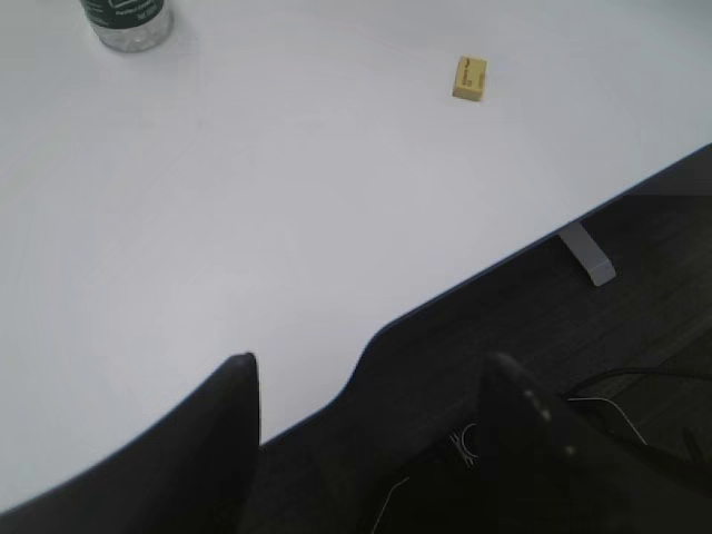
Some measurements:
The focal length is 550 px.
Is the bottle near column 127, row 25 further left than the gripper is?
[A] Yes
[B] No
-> [A]
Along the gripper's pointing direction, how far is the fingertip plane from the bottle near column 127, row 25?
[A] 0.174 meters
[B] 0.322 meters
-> [B]
